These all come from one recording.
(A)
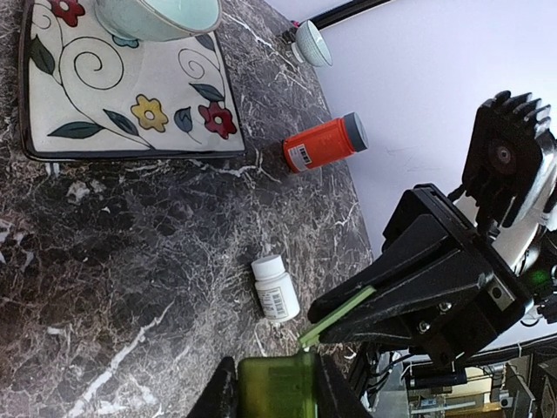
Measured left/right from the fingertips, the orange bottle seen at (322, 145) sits 0.061 m right.
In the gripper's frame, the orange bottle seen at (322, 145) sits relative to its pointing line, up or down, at 0.011 m up.
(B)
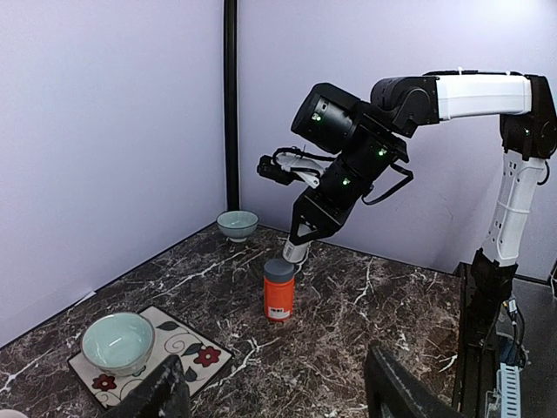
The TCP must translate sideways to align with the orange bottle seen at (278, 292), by 0.009 m right.
